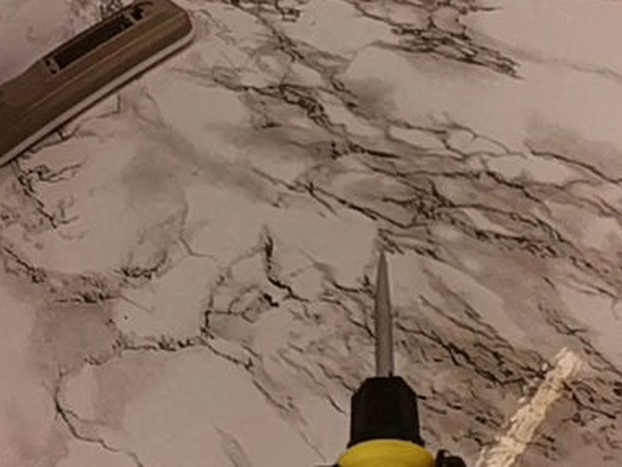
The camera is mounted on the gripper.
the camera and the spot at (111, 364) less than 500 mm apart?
yes

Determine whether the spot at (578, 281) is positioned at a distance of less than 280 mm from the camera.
yes

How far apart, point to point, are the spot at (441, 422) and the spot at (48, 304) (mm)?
153 mm

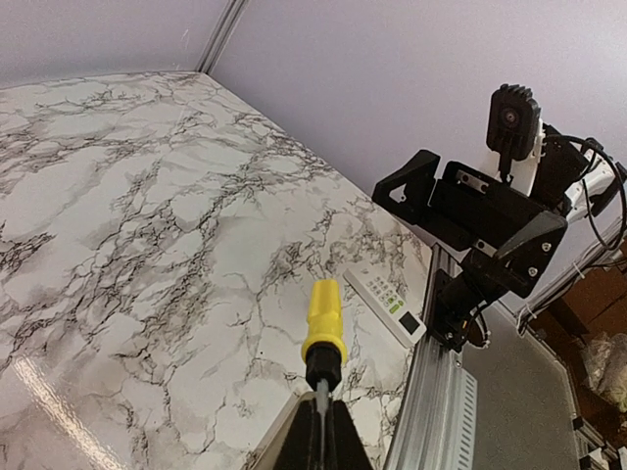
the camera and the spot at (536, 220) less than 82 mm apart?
no

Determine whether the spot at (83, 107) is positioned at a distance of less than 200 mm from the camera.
no

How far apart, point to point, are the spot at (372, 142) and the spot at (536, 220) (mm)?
537 mm

